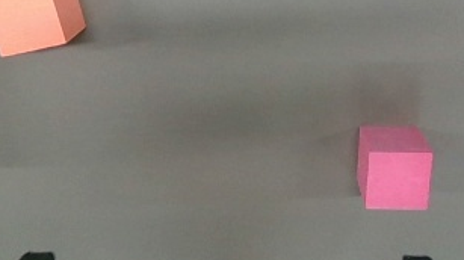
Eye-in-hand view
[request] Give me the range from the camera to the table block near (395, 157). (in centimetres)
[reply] It's 53.2 cm away.
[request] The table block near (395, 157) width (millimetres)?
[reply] That'd be about 66 mm.
